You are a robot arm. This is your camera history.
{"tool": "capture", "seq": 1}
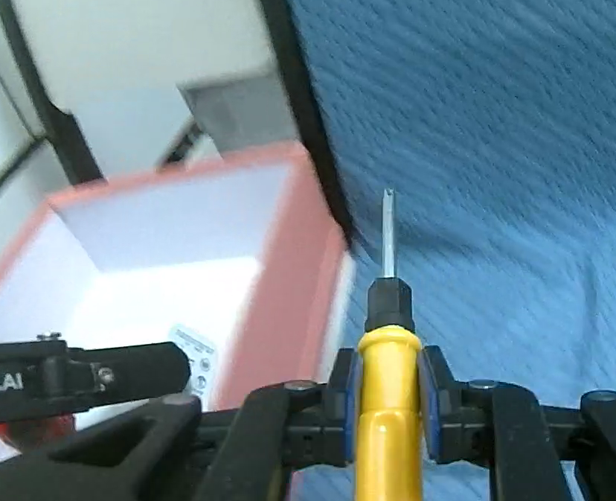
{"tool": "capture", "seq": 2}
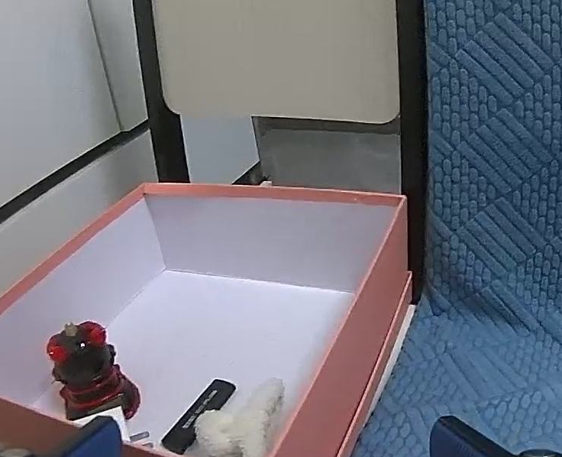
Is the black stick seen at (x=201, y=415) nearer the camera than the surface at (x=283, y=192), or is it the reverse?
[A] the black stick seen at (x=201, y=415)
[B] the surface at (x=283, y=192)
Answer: [A]
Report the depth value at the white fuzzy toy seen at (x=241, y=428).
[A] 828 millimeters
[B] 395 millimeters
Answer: [B]
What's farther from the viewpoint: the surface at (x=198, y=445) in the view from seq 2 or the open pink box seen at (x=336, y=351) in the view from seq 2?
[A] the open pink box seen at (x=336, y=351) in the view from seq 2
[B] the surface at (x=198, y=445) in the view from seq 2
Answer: [B]
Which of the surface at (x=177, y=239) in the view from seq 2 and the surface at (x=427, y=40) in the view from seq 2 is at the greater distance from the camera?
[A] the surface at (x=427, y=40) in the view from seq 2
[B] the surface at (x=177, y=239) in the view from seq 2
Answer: [B]
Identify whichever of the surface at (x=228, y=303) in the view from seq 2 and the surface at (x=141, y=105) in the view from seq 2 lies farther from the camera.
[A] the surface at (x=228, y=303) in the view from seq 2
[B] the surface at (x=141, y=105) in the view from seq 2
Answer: [B]
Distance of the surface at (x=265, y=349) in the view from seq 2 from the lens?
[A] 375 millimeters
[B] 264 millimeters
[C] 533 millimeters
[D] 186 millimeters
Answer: [C]
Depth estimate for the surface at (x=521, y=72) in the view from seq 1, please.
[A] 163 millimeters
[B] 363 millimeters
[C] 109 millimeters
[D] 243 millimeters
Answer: [B]
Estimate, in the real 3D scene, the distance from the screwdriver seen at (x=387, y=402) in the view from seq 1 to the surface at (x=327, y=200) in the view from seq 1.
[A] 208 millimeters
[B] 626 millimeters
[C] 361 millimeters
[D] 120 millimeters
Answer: [C]
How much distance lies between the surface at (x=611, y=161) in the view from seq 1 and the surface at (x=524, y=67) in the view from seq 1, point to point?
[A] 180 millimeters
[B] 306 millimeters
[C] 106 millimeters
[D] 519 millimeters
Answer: [C]
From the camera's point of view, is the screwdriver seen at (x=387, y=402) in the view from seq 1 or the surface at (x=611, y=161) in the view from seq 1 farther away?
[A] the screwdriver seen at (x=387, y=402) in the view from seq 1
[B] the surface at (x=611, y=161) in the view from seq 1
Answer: [B]
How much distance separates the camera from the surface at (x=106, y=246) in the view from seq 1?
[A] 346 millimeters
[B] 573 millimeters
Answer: [B]
